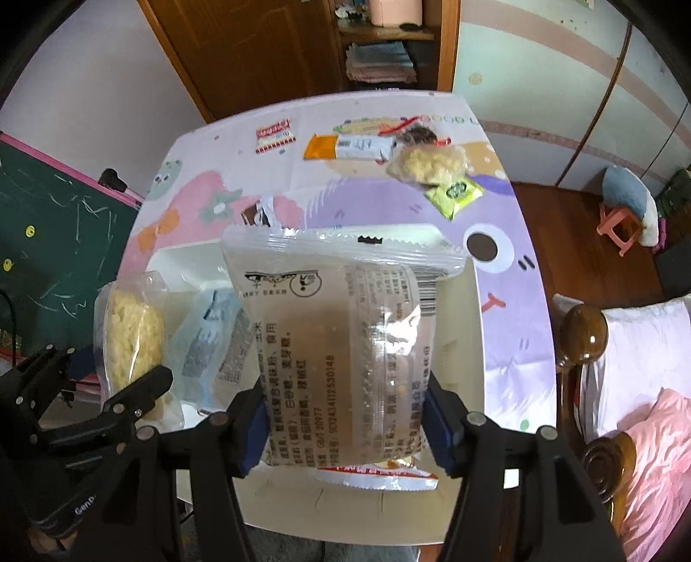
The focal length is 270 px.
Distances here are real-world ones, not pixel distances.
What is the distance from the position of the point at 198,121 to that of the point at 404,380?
5.929 ft

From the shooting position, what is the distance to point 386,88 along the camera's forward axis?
2.782 ft

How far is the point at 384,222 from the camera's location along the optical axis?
0.304 meters

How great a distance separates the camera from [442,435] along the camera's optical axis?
7.4 centimetres

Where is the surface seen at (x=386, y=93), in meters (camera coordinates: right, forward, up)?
(0.080, 0.405, 0.405)

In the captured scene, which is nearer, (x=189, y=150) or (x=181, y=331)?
(x=181, y=331)

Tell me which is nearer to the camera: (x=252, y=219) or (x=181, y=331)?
(x=181, y=331)

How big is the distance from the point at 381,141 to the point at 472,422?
370 millimetres

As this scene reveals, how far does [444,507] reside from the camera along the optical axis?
0.535ft

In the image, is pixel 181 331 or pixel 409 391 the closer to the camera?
pixel 409 391

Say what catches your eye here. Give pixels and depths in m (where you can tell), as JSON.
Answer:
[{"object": "bed", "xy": [639, 389]}, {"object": "translucent printed packet", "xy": [337, 329], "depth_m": 0.091}, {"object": "pale blue packet", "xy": [207, 342], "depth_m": 0.229}]

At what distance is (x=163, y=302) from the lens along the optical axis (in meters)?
0.137

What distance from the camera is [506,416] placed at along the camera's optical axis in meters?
0.216

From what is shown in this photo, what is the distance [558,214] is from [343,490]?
1.507 meters

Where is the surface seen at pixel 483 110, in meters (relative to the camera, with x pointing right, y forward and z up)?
(0.518, 0.712, 0.709)

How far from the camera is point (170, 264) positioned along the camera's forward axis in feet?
0.820

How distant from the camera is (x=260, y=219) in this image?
12.20 inches

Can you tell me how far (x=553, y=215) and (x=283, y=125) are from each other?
133.7 cm
